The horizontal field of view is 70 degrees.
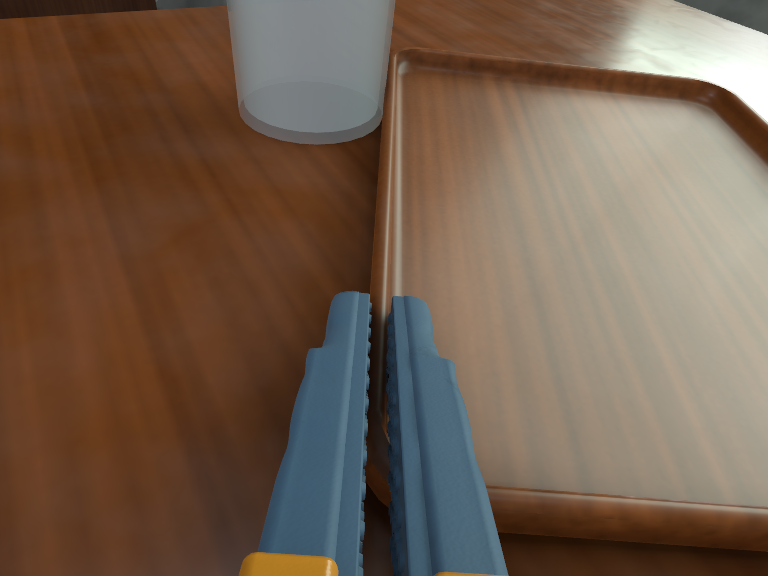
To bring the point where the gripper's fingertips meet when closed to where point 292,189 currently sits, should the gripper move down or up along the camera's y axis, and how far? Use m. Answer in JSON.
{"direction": "up", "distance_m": 0.054}

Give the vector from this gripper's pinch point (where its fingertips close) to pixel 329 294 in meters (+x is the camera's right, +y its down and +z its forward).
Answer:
(-0.018, -0.007, 0.030)

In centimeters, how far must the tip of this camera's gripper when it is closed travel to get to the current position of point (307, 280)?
4.5

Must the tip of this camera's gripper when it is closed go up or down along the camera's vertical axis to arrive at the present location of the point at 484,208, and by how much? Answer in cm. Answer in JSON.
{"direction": "up", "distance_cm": 4.4}

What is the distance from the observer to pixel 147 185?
0.238m

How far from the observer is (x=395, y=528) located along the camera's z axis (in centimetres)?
9.0

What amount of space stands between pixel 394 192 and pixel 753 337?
0.145m

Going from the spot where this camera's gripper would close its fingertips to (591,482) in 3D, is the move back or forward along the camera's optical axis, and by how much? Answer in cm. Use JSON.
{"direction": "back", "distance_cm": 2.4}

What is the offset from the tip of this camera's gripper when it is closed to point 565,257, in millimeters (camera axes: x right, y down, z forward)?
(74, -22, 48)

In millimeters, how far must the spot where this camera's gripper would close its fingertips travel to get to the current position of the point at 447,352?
25

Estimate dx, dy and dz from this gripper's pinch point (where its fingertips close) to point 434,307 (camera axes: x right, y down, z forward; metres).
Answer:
(0.019, -0.003, 0.019)

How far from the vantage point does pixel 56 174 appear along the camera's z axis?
0.238 metres

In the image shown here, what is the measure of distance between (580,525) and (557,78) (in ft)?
0.980

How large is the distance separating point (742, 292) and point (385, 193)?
5.65 inches

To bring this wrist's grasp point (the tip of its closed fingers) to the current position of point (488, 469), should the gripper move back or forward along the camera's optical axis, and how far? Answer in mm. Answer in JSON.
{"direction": "back", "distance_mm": 24}

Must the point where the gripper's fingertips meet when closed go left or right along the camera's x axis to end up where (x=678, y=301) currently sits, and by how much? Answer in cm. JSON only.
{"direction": "right", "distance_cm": 11.1}

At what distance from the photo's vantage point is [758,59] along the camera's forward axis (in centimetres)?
45.3

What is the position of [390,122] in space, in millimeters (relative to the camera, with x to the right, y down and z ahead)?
(3, -80, 262)

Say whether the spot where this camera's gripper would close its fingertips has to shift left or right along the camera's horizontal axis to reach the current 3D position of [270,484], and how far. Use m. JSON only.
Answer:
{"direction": "left", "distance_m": 0.028}

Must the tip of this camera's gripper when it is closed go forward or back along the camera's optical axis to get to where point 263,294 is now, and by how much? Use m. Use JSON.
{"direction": "forward", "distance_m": 0.027}
